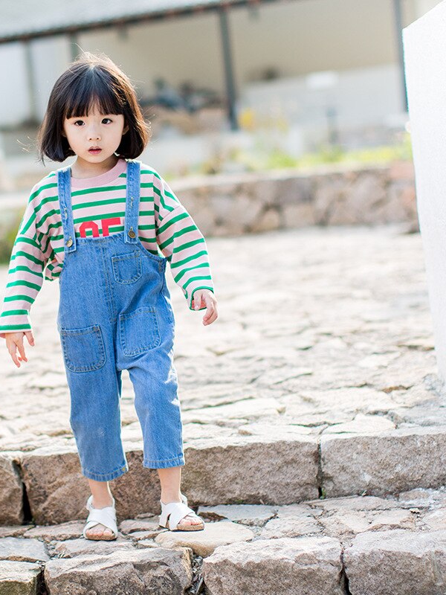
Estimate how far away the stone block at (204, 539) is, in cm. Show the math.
Opposite edges: (162, 547), (250, 529)
Real span: about 24.3 cm
Apparent span = sqrt((250 - 162)^2 + (547 - 529)^2) = 90 px
Focal length: about 840 px
Depth = focal length * real span / apparent span = 840 * 24.3 / 90 = 226.8 cm
